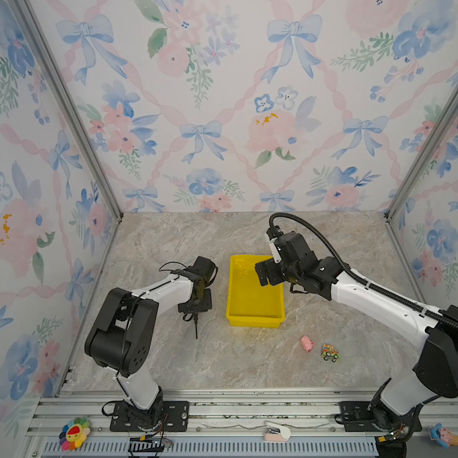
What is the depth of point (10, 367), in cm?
67.0
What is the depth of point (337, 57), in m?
0.808
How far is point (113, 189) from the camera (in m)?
1.158
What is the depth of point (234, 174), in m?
1.114
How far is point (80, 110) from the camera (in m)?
0.912
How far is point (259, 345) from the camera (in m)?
0.881
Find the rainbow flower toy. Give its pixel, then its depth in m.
(76, 432), 0.720 m
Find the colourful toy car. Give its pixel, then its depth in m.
(328, 352), 0.840 m
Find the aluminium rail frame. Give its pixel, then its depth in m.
(222, 423), 0.754 m
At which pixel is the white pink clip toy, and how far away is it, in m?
(274, 433), 0.717 m
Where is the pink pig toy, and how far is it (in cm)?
(305, 342), 86.0 cm
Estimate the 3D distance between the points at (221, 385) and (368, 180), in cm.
91.7
